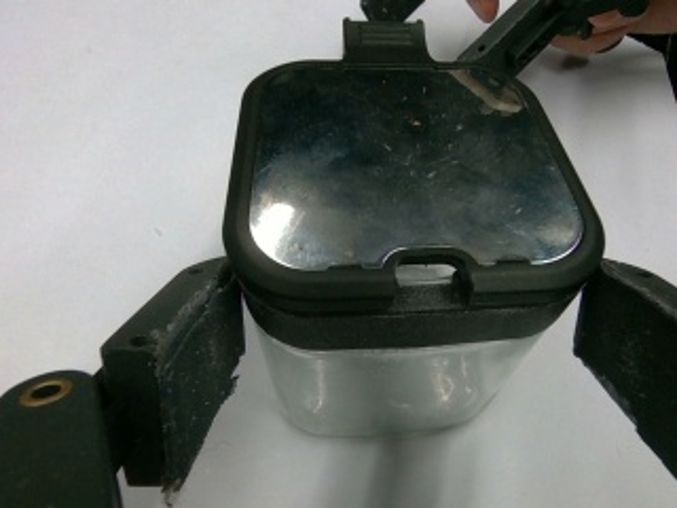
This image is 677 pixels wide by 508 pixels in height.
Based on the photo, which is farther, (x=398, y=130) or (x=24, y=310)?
(x=24, y=310)

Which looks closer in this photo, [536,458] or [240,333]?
[240,333]

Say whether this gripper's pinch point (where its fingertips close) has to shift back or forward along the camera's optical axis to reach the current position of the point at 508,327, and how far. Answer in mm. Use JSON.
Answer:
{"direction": "back", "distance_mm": 22}

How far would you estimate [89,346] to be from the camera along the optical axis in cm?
17.1

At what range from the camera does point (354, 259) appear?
0.072 m

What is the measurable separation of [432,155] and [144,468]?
2.79 inches

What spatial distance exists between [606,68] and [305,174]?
0.277m

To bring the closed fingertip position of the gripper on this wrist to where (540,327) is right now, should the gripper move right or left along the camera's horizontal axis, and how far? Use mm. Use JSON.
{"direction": "right", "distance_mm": 23}

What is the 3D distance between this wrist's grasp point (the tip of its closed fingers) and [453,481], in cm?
7.2

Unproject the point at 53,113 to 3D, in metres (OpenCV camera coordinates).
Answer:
(-0.149, -0.074, 0.250)

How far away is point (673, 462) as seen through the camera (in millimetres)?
70

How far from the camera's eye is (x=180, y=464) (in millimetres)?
72

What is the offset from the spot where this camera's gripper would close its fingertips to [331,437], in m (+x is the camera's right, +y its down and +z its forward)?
(-0.020, 0.052, 0.036)

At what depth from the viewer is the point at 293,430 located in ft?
0.494

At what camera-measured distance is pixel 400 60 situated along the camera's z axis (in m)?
0.108

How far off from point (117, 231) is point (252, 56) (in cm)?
14.3

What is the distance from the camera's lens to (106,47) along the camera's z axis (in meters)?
0.288

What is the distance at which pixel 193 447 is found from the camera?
7.6 centimetres

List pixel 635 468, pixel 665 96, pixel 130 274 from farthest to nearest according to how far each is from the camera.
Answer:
pixel 665 96
pixel 130 274
pixel 635 468

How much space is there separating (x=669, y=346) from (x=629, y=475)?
0.324ft

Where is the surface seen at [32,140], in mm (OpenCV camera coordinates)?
(-152, -56, 238)

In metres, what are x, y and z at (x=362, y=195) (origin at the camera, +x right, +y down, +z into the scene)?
(0.005, -0.012, 0.094)

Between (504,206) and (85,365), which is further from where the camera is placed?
(85,365)

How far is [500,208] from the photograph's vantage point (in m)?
0.092

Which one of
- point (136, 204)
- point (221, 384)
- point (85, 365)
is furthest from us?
point (136, 204)

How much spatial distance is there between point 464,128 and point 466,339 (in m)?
0.043

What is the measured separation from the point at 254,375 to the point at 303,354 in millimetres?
70
